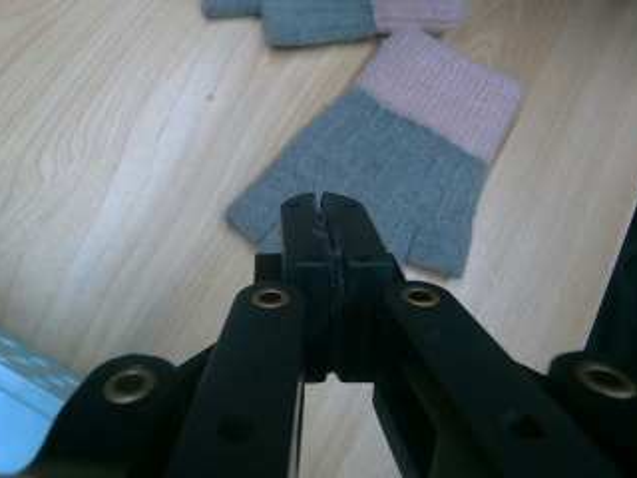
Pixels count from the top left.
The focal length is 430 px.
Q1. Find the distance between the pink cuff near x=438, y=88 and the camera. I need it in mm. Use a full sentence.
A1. The z-distance from the camera to the pink cuff near x=438, y=88 is 229 mm.

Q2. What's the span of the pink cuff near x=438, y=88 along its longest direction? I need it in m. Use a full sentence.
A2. Lengthwise, the pink cuff near x=438, y=88 comes in at around 0.080 m.

